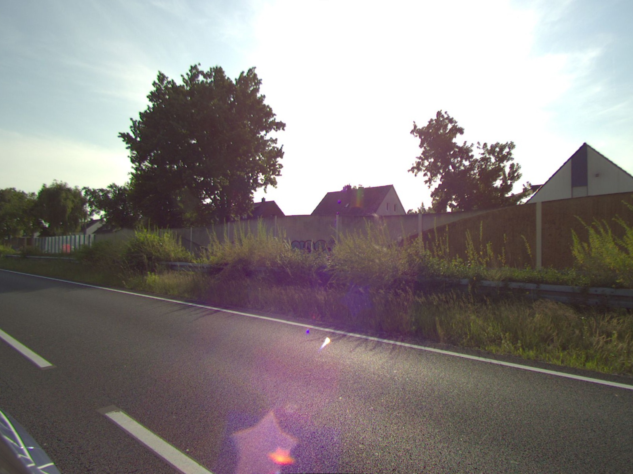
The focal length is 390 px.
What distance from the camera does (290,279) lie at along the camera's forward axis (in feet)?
35.7

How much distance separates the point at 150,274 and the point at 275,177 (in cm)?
3702

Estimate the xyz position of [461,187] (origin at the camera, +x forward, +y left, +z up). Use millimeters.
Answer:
(21339, -7917, 2614)

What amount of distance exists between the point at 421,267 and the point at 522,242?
12.7 meters

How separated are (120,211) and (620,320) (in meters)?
65.4

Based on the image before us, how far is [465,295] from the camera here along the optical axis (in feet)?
25.1

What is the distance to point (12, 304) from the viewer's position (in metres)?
10.2

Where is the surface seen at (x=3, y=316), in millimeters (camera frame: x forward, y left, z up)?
(8610, 6683, -1653)

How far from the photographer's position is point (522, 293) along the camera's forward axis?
7.03 m

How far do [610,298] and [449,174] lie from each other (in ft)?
55.2

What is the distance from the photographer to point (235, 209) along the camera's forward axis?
42208 millimetres

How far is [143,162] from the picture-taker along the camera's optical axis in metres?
38.4

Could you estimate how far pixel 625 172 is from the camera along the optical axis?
3169 centimetres

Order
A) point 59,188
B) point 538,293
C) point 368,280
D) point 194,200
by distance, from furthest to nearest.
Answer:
1. point 59,188
2. point 194,200
3. point 368,280
4. point 538,293

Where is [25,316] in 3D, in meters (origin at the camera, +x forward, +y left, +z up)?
(8.49, 6.13, -1.63)

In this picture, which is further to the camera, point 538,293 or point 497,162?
point 497,162

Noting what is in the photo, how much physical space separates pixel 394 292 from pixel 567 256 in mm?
13859

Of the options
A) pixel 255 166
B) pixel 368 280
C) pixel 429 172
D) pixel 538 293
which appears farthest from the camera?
pixel 255 166

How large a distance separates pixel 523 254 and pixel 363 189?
38.6m

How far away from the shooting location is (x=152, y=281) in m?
13.3

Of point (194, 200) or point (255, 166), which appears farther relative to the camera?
point (194, 200)

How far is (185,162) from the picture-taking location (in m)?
37.6

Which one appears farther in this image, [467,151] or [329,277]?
[467,151]
